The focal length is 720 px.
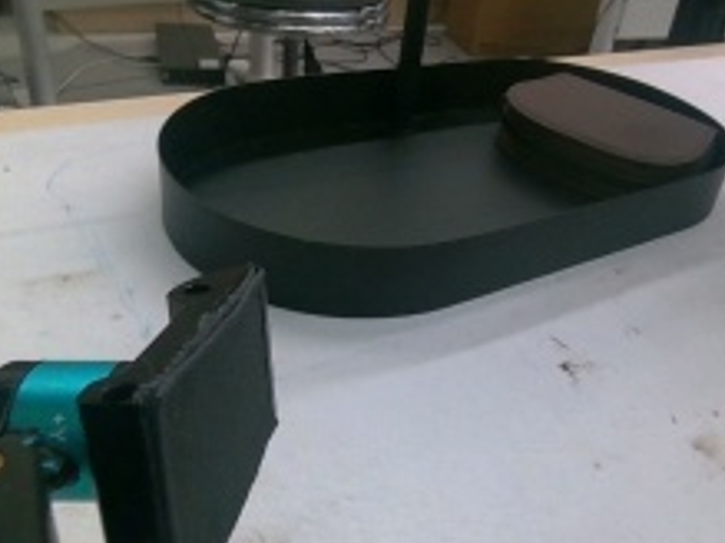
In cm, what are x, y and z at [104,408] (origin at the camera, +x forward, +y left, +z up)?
(7.1, 2.4, -1.3)

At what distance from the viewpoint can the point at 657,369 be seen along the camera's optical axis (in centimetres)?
24.6

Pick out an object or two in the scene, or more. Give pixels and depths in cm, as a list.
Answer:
- tray (405,256): 24.6 cm

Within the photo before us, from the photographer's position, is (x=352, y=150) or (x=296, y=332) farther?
(x=352, y=150)

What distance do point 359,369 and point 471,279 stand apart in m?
0.059

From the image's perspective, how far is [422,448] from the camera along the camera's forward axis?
8.21 inches

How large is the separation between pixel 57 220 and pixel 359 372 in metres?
0.142

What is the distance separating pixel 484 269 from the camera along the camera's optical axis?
0.880 feet

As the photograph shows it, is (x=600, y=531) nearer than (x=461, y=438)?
Yes

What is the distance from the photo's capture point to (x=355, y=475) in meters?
0.199

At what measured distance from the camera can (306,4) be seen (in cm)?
108.3

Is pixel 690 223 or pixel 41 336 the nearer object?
pixel 41 336

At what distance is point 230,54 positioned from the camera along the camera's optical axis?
222.1 centimetres

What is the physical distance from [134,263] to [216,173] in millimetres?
75

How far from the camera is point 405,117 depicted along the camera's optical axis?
0.389 meters

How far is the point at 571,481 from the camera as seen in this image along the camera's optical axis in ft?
0.658

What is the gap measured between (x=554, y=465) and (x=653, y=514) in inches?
1.22

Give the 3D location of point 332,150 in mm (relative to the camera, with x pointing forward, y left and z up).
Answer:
(368, 14, 60)
